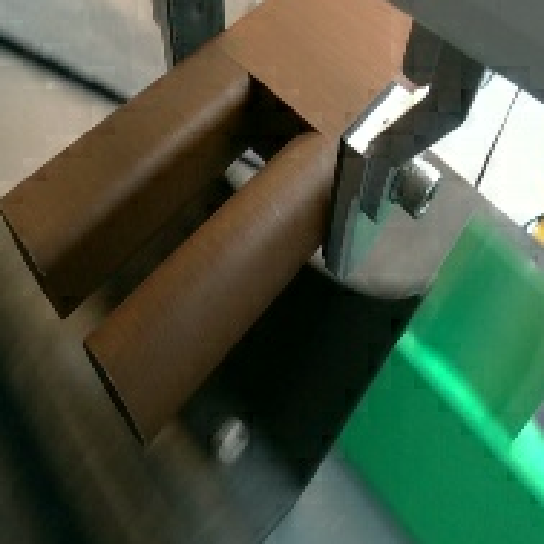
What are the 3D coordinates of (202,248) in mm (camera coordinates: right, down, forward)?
(-17, -4, 111)

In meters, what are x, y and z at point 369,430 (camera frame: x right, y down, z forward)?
(0.044, 0.053, 0.207)

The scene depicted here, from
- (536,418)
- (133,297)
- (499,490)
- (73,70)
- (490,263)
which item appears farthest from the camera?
(73,70)

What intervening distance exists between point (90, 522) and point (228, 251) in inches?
2.26

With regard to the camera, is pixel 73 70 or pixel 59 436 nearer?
pixel 59 436

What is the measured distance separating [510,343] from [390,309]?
99 millimetres

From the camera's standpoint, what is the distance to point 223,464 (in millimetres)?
142

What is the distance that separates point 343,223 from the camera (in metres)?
0.12

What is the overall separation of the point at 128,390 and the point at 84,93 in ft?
0.98

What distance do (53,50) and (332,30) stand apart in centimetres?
25.7

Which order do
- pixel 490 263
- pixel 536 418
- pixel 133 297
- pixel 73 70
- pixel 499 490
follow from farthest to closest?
pixel 73 70
pixel 536 418
pixel 490 263
pixel 499 490
pixel 133 297

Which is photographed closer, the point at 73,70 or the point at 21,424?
the point at 21,424

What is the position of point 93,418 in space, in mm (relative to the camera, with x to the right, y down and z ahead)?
(-48, 30, 120)

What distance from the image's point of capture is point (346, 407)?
153 millimetres

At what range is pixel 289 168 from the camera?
12.5 cm

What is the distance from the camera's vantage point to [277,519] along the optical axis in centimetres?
14.4

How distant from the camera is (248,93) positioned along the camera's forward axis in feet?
0.47

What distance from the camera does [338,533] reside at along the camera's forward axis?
6.73 inches

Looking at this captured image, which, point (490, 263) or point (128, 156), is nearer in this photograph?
point (128, 156)

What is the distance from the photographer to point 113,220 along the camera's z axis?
0.12m

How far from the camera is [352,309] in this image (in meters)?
0.15

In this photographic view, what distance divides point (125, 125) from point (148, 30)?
341 millimetres

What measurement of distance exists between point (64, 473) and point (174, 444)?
3.4cm
